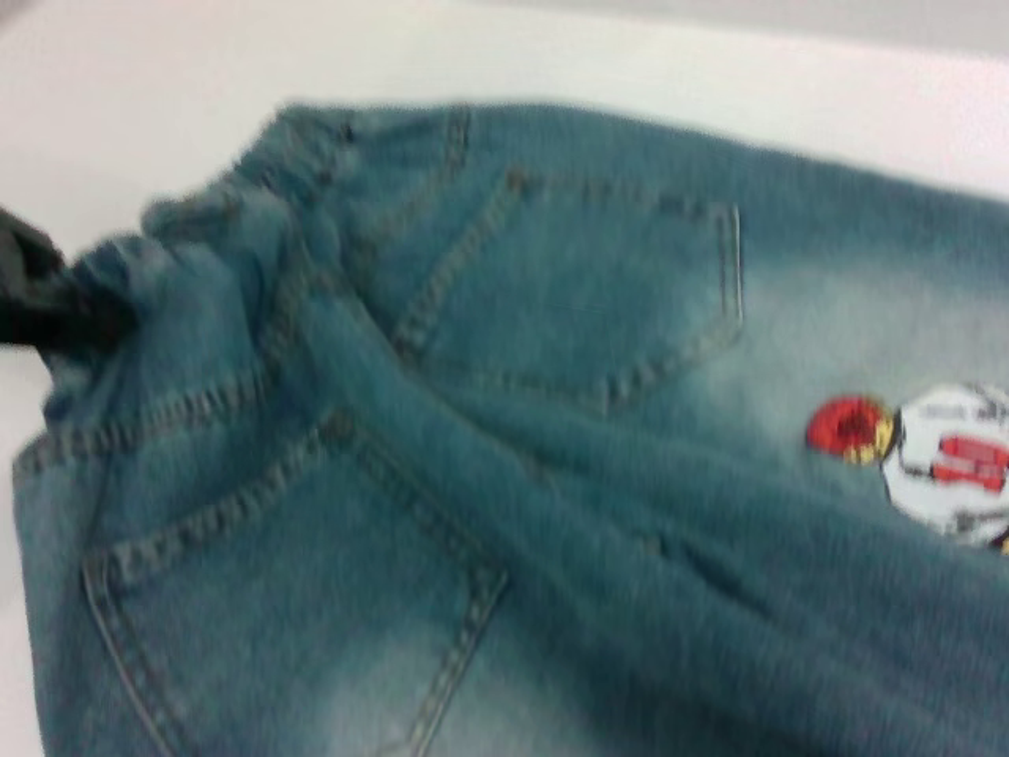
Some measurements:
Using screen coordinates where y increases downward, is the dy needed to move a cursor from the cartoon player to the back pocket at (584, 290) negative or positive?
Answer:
negative
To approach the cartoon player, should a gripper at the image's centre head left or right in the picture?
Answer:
right
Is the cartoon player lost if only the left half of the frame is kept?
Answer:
yes
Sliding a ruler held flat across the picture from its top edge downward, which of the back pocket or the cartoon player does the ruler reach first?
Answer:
the back pocket
